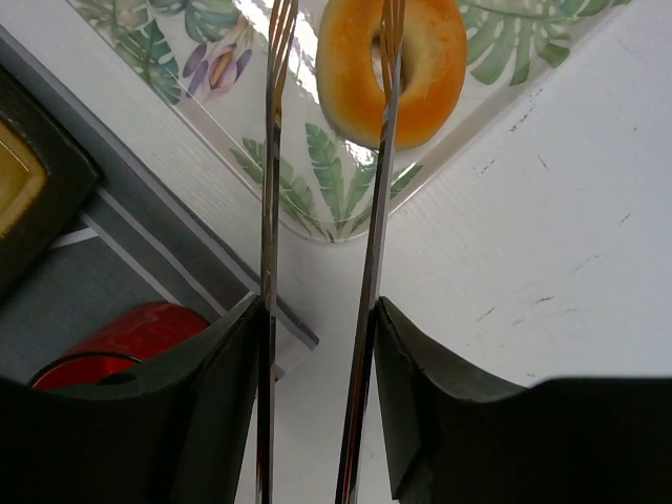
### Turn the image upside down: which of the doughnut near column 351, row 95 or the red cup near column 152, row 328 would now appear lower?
the doughnut

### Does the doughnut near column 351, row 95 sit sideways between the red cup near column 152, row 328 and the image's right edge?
yes

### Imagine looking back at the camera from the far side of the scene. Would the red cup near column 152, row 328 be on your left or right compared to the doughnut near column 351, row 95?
right

